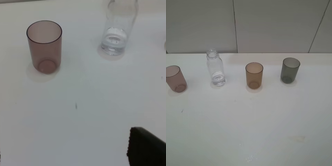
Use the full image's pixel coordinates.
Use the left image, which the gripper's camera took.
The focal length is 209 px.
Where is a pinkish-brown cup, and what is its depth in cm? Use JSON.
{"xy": [44, 46], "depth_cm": 40.6}
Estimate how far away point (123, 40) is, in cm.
48.3
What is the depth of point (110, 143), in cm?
37.4
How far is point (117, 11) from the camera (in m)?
0.427
